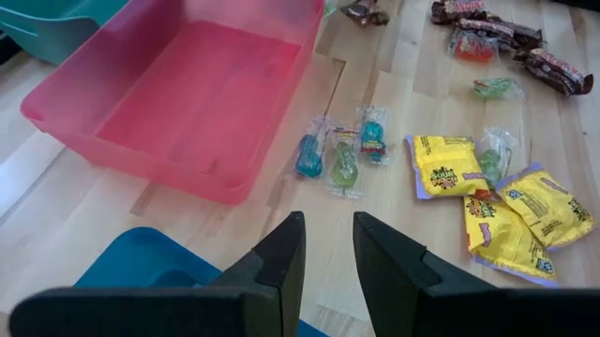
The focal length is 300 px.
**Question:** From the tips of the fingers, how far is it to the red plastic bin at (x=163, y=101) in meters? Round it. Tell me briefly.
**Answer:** Close to 0.29 m.

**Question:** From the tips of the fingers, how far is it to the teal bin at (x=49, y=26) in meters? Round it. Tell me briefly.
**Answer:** Close to 0.32 m.

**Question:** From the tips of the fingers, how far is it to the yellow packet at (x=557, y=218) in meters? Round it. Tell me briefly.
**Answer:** Close to 0.28 m.

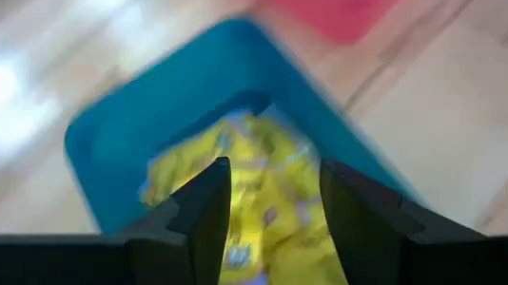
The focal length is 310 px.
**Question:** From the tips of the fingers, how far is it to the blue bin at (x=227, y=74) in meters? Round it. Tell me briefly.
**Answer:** Close to 0.11 m.

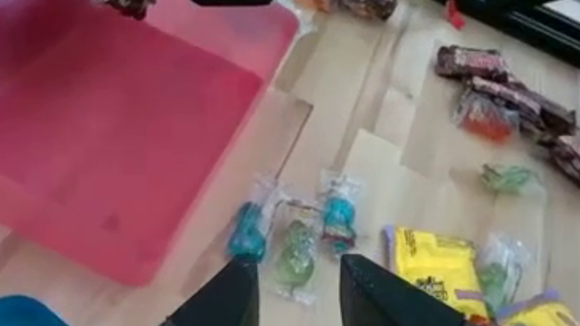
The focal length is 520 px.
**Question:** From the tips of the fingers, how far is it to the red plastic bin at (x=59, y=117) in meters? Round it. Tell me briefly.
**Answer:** Close to 0.32 m.

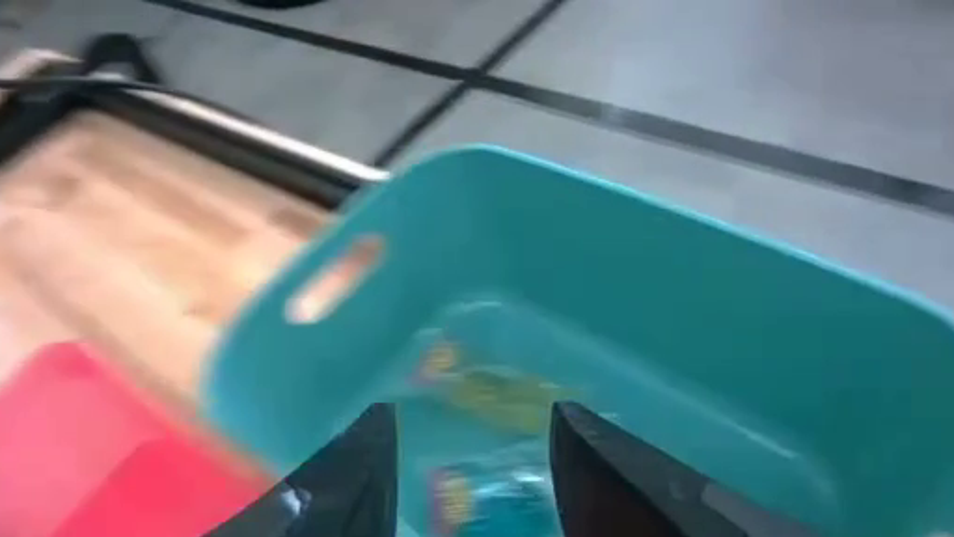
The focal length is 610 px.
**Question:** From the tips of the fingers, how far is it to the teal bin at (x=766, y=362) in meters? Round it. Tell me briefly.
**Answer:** Close to 0.14 m.

